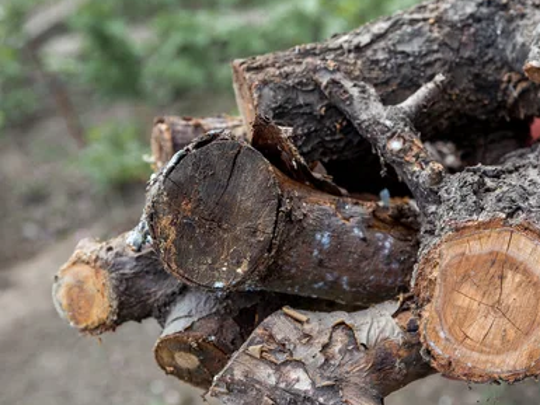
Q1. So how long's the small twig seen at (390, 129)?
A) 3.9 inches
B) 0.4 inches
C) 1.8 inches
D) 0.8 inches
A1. A) 3.9 inches

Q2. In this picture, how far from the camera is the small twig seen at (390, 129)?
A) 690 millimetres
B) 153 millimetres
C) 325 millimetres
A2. A) 690 millimetres

